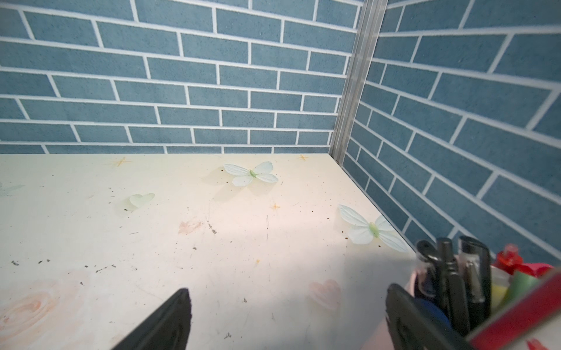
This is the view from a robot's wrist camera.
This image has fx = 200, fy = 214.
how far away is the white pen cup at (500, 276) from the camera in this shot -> ~0.120 m.
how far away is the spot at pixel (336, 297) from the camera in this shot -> ~0.224 m.
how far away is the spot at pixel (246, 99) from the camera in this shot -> ~0.441 m.
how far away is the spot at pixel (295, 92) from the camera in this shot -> ~0.460 m.
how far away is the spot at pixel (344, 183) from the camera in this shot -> ~0.426 m.
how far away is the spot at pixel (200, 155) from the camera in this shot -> ~0.444 m.
